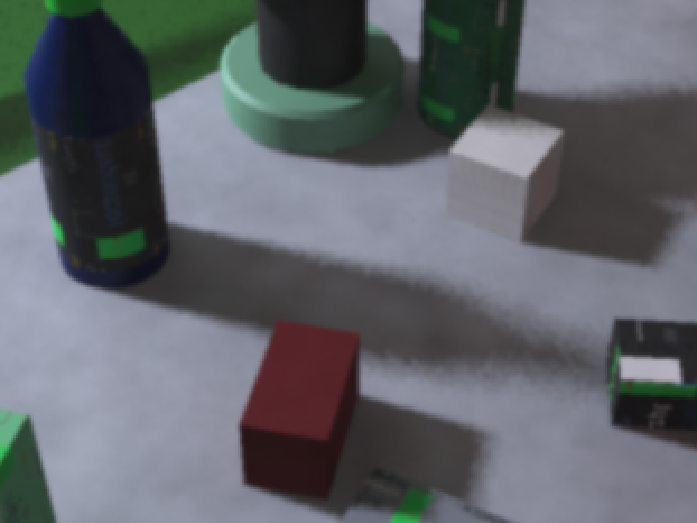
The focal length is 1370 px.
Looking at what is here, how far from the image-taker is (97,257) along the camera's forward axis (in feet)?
2.647

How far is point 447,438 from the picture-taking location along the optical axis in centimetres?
74.3

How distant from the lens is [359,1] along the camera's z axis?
34.81 inches

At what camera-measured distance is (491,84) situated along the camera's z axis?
0.896 m

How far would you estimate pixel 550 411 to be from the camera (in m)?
0.757
